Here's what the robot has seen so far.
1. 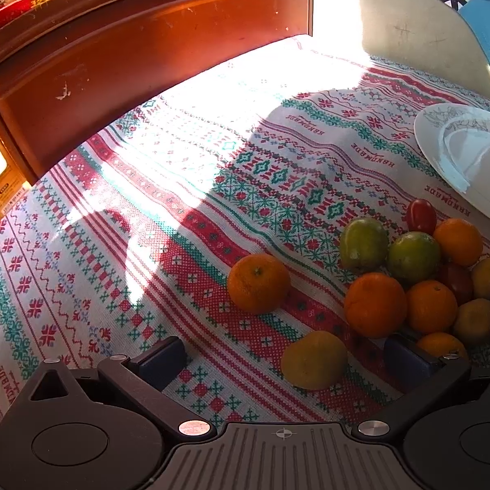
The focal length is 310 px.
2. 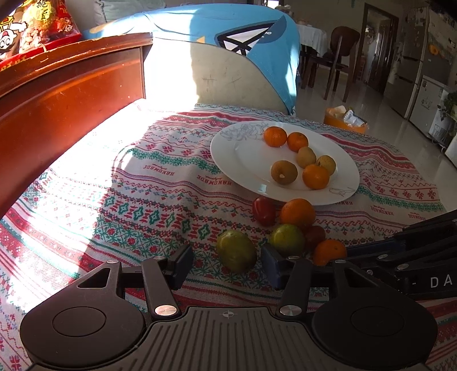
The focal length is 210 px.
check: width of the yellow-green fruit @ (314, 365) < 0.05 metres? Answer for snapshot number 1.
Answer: Yes.
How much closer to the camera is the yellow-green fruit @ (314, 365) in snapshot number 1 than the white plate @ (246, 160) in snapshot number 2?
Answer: 0.137 metres.
